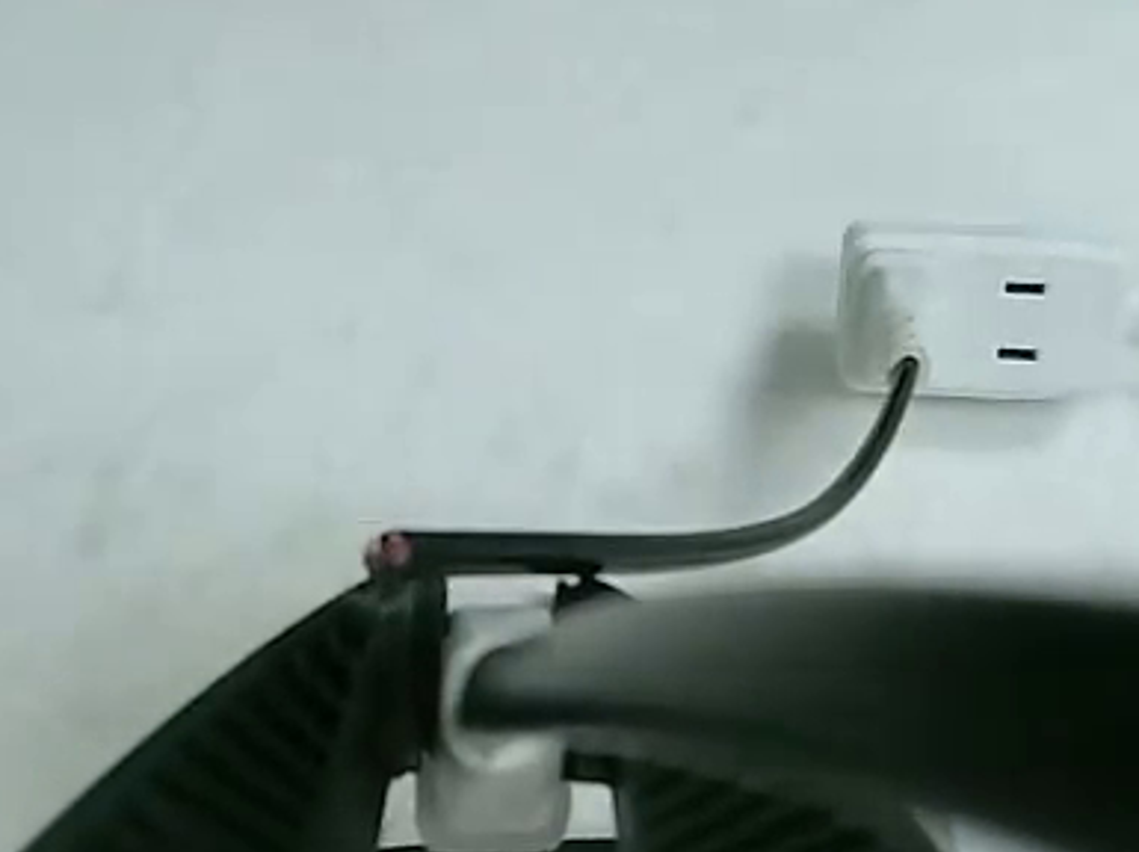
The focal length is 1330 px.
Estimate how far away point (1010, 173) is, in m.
0.297
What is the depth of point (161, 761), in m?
0.102
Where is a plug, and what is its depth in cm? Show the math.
Location: (1010, 315)
Endpoints: (838, 305), (1128, 321)
Span in the image = √((1128 − 838)² + (321 − 305)²) = 290 px
Actual span ≈ 5.3 cm
Distance = focal length × actual span / span in the image = 1330 × 5.3 / 290 = 24.3 cm
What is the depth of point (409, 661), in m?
0.122
